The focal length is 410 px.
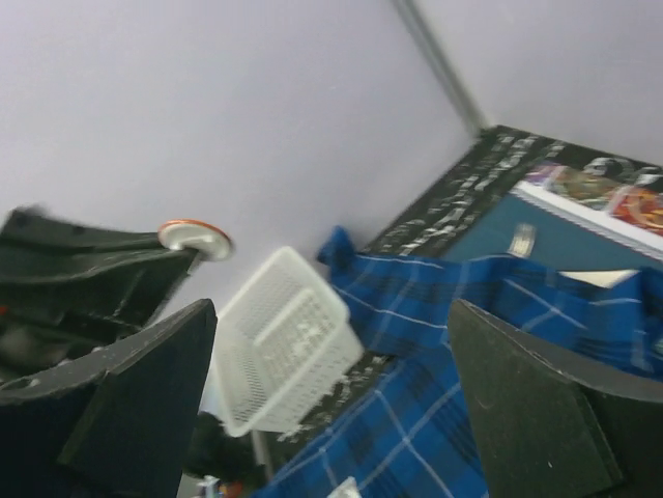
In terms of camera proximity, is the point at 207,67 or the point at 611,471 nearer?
the point at 611,471

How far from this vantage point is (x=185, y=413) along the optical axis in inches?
4.66

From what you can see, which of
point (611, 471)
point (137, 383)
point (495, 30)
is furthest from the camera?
point (495, 30)

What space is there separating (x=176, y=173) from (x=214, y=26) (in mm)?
264

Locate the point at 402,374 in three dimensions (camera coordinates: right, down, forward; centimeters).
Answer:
(9.7, 17.5, 59.1)

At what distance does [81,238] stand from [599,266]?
0.563 m

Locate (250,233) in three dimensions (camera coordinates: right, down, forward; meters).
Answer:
(-0.180, -0.041, 0.856)

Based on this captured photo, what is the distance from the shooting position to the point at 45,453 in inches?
2.44

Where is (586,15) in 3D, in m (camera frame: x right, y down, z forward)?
(0.290, -0.274, 0.462)

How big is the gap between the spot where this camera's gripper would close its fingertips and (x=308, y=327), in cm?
68.4

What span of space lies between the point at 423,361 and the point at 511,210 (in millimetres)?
295

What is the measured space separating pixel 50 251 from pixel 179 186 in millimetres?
556

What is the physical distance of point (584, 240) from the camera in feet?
1.807

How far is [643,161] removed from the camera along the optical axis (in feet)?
1.861

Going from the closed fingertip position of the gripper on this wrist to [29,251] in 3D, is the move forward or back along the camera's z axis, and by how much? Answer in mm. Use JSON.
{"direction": "forward", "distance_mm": 90}

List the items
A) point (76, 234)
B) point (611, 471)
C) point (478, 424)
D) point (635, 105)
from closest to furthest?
point (611, 471) → point (478, 424) → point (76, 234) → point (635, 105)

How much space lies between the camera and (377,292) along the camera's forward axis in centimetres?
74.4

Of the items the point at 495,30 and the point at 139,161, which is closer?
the point at 495,30

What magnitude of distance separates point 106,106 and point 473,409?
75.8cm

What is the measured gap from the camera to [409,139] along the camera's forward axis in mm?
865

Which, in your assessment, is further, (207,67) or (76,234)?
(207,67)

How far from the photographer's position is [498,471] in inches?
4.08

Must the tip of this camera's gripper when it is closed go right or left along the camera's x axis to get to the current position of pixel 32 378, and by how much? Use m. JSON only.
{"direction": "left", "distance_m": 0.057}

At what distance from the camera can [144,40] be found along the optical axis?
65.0 centimetres

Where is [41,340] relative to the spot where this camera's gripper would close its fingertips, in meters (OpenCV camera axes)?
(-0.180, 0.035, 0.099)

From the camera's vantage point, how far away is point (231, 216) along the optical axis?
0.828 metres

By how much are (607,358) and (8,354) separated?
50.1cm
